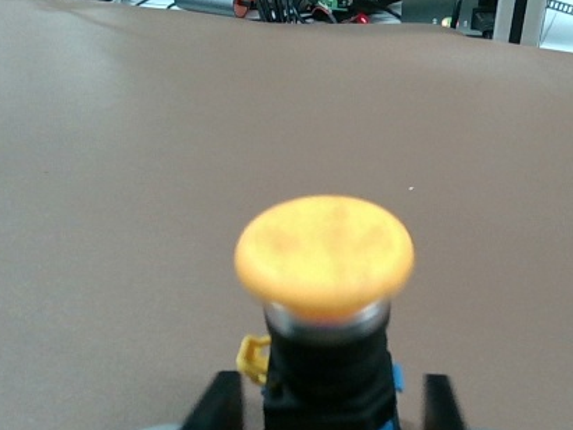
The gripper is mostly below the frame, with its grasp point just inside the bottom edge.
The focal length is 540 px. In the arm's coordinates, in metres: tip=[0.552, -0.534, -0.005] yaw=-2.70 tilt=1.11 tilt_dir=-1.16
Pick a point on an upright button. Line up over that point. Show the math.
Upright button: pixel (328, 341)
Going straight down, the gripper lands at: (331, 425)
Offset right in the picture ~ 0.001 m
Offset up in the picture ~ -0.027 m (measured in the arm's xy plane; from this camera angle, the point appears above the landing spot)
Picture right, in the arm's axes = (cos(yaw), sin(yaw)) = (cos(-2.70), sin(-2.70)) = (-0.904, -0.427)
Picture up, in the arm's axes = (-sin(yaw), cos(yaw)) = (0.427, -0.904)
Move = offset right * picture right + offset up * picture up = 0.001 * (-0.904, -0.427) + (-0.027) * (0.427, -0.904) = (-0.012, 0.024) m
Target = tip + move = (0.552, -0.534) + (-0.012, 0.024) = (0.540, -0.510) m
Length of the move = sqrt((-0.012)**2 + 0.024**2) = 0.027 m
Lined up before the move (within 0.02 m)? 0.027 >= 0.02, so no
